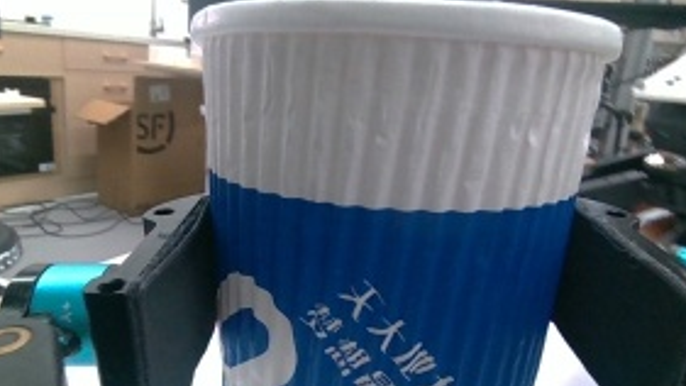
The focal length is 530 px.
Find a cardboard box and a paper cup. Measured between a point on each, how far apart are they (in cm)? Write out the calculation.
Cardboard box: pixel (150, 130), depth ≈ 247.7 cm
Paper cup: pixel (401, 111), depth ≈ 6.5 cm
Gap in the image plane ≈ 96.4 cm
Depth gap = 247.7 - 6.5 = 241.2 cm
Straight-line distance = sqrt(gap in the image plane^2 + depth gap^2) = sqrt(96.4^2 + 241.2^2) = 259.8 cm
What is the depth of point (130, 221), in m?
2.462
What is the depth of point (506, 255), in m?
0.074
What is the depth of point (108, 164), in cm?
255.9
